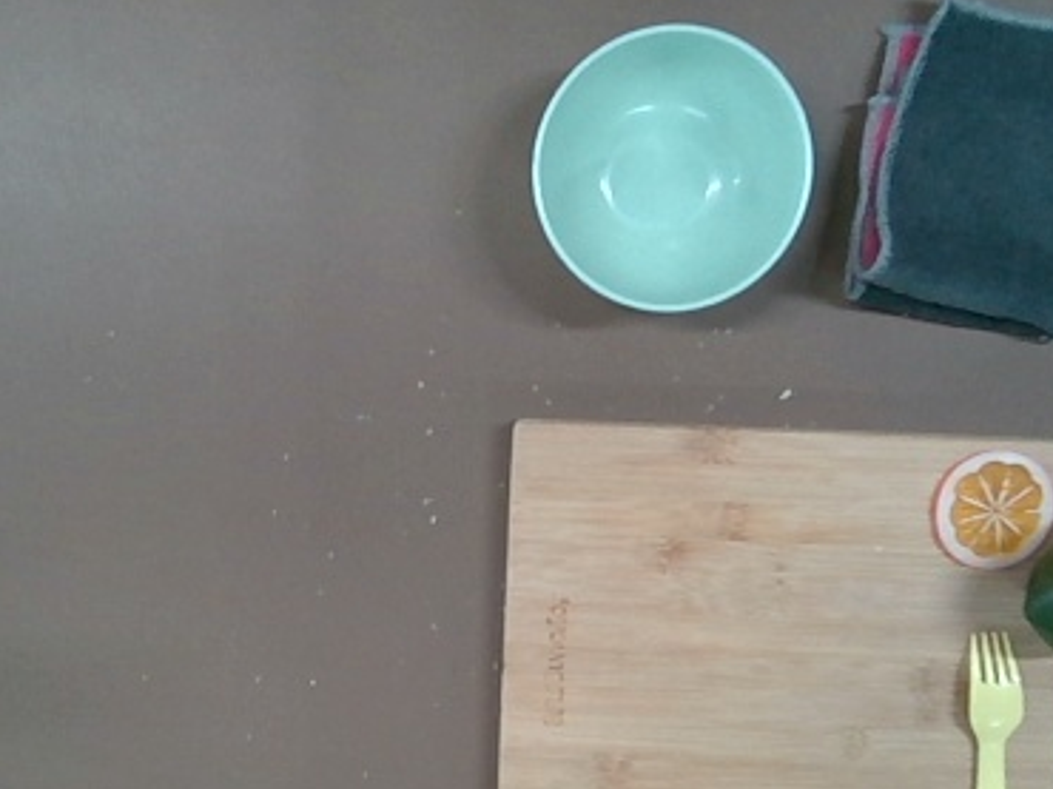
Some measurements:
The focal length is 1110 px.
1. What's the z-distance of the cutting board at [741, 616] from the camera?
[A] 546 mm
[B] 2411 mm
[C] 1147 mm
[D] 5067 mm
[A]
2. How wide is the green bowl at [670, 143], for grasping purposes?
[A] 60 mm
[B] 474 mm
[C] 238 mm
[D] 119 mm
[D]
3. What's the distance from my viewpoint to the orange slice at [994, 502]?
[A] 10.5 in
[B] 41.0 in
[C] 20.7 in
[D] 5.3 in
[C]
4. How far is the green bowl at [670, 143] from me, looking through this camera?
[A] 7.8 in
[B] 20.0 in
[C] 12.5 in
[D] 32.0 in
[B]
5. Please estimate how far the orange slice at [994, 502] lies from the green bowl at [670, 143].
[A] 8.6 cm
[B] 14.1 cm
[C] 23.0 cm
[C]
